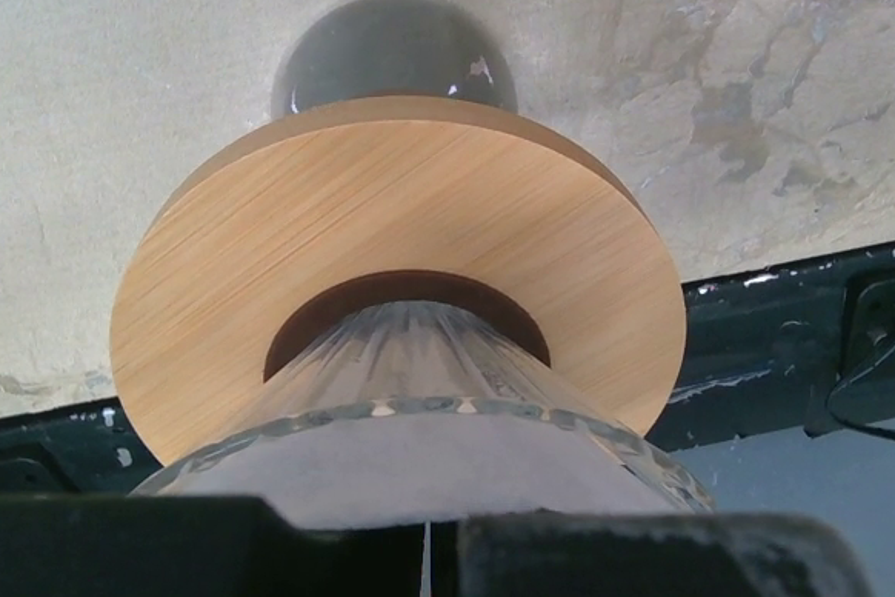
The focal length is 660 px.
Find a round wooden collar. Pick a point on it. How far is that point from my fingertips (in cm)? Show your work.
Where the fingertips would meet: pixel (444, 379), depth ≈ 14.8 cm
Round wooden collar: pixel (375, 185), depth ≈ 11.3 cm
Ahead = object depth - fingertip depth = 11.3 - 14.8 = -3.5 cm
Right of the fingertips ≈ -1.0 cm
Down from the fingertips ≈ -3.9 cm
Total distance = √(ahead² + right² + down²) = √((-3.5)² + (-1.0)² + (-3.9)²) = 5.3 cm
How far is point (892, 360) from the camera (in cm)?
35.2
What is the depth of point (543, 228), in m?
0.122
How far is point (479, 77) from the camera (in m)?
0.249
